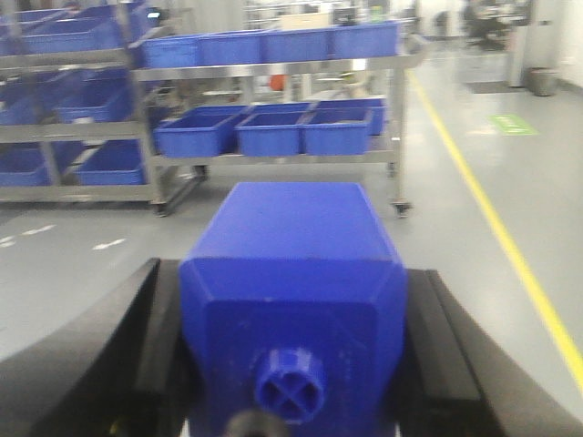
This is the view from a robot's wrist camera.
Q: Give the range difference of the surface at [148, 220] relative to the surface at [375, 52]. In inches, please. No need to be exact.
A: Approximately 21 inches.
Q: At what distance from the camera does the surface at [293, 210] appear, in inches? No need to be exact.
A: Approximately 4 inches.
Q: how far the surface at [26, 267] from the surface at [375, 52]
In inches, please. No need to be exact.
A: Approximately 81 inches.
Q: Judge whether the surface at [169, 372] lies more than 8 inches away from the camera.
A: Nope.
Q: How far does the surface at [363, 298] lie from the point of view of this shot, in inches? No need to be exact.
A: Approximately 3 inches.
